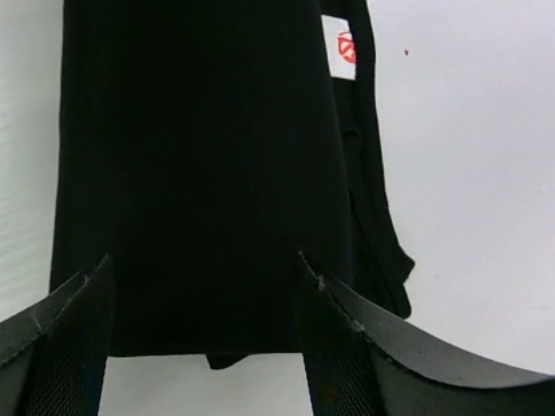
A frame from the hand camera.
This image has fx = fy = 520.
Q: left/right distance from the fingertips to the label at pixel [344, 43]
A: Right by 2.7 in.
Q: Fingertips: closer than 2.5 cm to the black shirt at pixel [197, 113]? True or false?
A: False.
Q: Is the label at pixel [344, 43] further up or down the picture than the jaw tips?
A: Up.
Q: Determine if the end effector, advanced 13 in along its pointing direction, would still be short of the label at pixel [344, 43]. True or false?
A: False.
